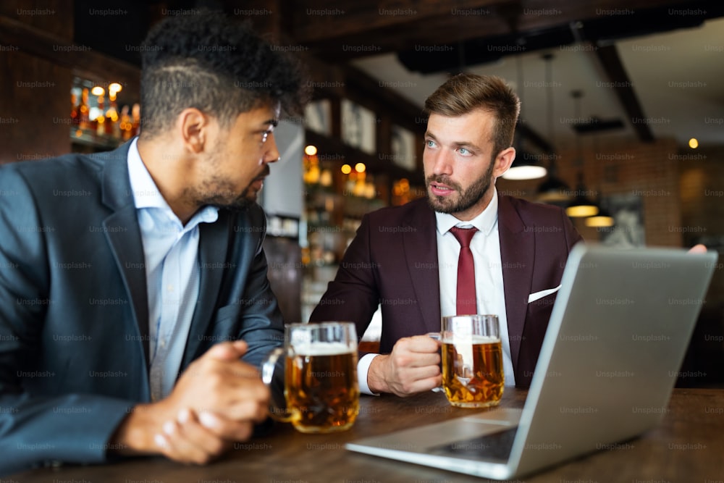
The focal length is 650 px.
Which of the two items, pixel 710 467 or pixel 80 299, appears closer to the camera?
pixel 710 467

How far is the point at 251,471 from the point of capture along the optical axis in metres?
0.81

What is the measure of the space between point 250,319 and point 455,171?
33.5 inches

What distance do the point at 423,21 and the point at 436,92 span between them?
97.4 inches

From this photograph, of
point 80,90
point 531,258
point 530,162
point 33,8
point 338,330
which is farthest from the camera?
point 530,162

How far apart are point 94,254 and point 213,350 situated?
390mm

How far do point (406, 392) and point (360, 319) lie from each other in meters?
0.61

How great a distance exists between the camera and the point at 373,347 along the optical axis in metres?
2.30

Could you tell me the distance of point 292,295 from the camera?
4941mm

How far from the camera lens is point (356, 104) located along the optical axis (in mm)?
6473

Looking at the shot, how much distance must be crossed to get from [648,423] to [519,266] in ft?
3.01

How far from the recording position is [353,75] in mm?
6086

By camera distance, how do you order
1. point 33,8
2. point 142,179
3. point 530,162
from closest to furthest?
point 142,179
point 33,8
point 530,162

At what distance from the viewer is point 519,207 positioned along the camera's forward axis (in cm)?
206

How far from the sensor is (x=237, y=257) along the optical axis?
144cm

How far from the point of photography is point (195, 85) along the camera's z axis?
128cm

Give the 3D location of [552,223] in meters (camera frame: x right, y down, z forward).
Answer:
(0.59, -0.06, 2.00)

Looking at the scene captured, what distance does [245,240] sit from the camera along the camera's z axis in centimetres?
146

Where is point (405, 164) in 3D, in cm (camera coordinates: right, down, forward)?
(51, -91, 770)

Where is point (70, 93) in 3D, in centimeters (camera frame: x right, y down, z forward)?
(-155, -78, 344)

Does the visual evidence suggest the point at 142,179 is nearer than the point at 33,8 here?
Yes

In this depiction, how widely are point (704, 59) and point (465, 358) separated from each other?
6178 millimetres

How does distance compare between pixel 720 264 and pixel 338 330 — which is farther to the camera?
pixel 720 264
